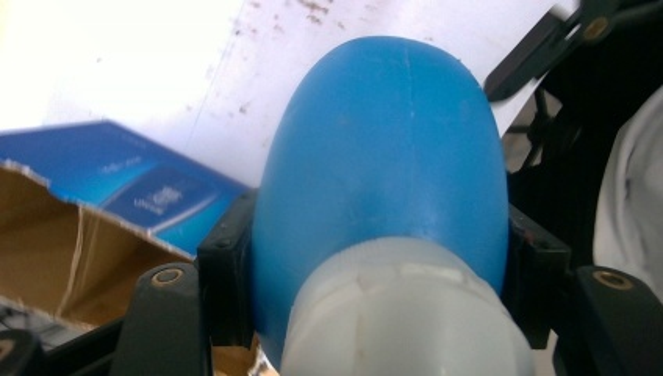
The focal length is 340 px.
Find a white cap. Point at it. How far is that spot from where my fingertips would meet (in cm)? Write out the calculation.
Where the fingertips would meet: at (360, 211), depth ≈ 11.4 cm
White cap: at (402, 318), depth ≈ 4.8 cm
Ahead = object depth - fingertip depth = 4.8 - 11.4 = -6.6 cm
Right of the fingertips ≈ 0.0 cm
Down from the fingertips ≈ 1.1 cm
Distance = √(ahead² + right² + down²) = √((-6.6)² + 0.0² + 1.1²) = 6.7 cm
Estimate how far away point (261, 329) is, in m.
0.079
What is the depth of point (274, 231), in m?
0.076
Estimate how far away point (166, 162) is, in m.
0.342
